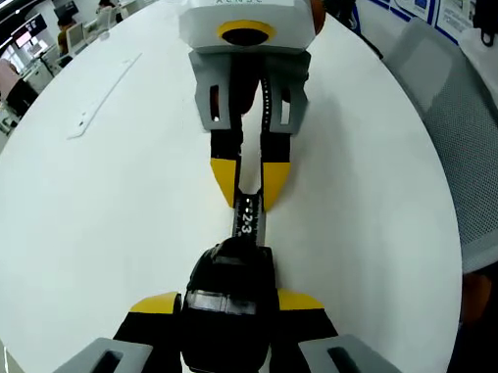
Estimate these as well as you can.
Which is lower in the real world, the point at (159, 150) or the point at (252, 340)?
The point at (159, 150)
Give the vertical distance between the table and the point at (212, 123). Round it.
Around 3in
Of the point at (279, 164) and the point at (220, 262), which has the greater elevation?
The point at (220, 262)
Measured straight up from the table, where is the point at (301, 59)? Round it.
Around 4in
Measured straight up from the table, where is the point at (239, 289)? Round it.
Around 3in
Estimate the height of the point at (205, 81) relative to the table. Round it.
Around 4in
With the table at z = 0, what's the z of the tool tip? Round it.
Around 2in
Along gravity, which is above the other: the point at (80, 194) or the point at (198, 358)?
The point at (198, 358)
